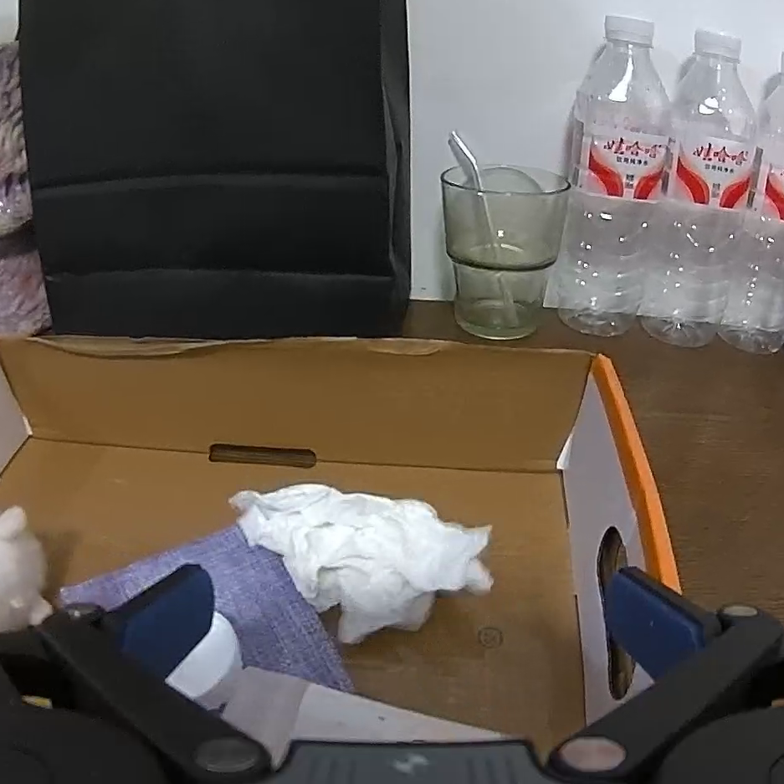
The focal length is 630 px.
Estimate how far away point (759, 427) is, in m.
0.35
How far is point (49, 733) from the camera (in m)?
0.05
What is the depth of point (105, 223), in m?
0.36
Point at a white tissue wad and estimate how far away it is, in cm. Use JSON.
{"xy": [375, 555], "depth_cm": 23.4}
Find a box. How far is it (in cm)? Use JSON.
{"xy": [124, 447], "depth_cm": 33.0}
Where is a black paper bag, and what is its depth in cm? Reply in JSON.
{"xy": [217, 58], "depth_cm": 30.2}
